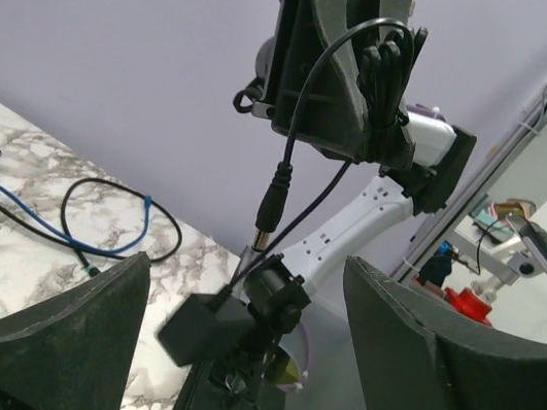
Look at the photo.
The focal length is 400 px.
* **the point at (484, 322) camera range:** 139.9 centimeters
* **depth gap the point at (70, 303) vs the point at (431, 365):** 2.1 centimeters
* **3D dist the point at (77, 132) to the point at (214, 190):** 31.3 centimeters
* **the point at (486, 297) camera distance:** 139.7 centimeters
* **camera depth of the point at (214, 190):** 85.4 centimeters
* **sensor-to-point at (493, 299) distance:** 140.1 centimeters
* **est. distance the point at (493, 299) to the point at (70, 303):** 156.9 centimeters
